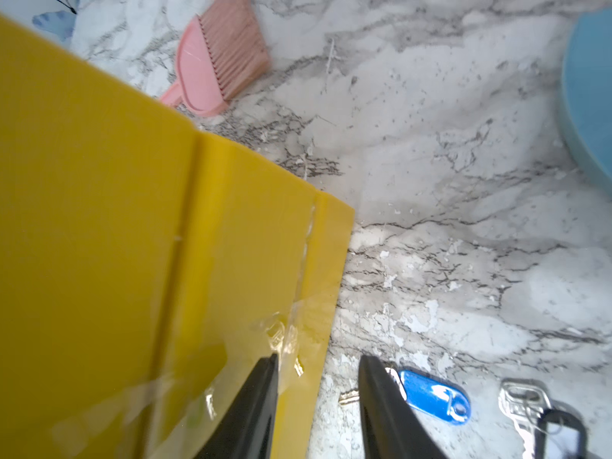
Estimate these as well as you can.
The distance between the camera and the pink brush at (220, 59) comes out to 27.6 cm.
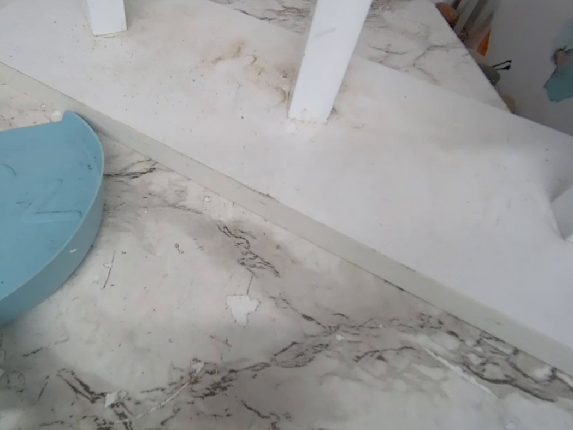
The distance between the camera and the spot at (208, 366) comes out to 15.5 cm.
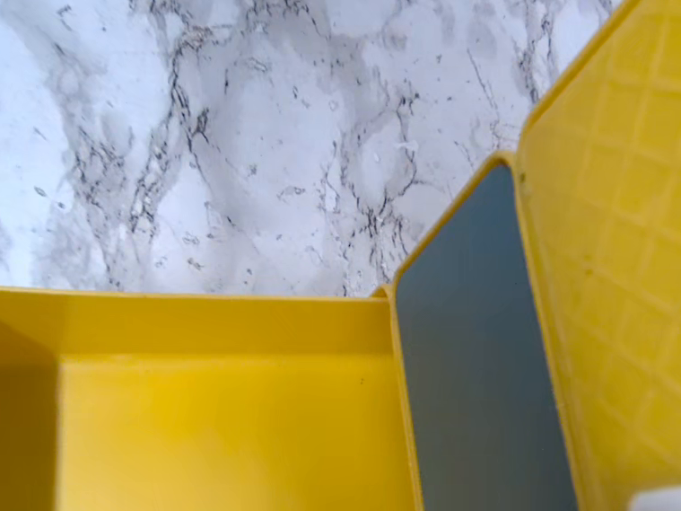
The distance between the camera and the spot at (322, 409) comes out to 25.0 cm.
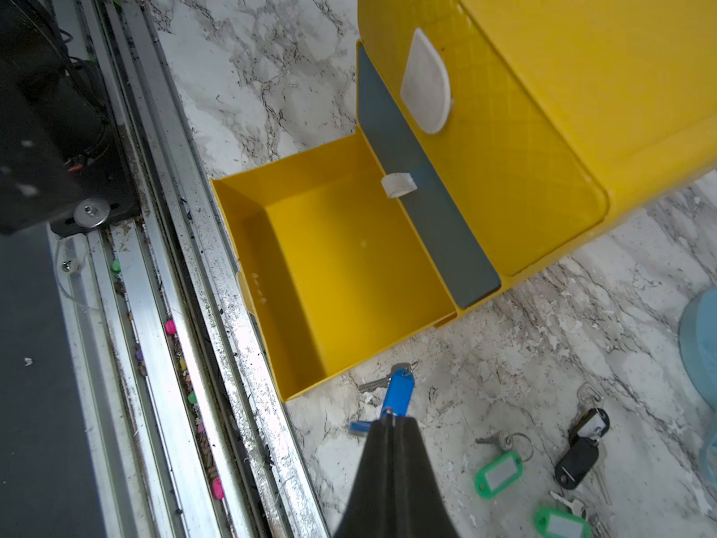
The distance between the camera and the spot at (54, 380) comes out to 27.2 cm.
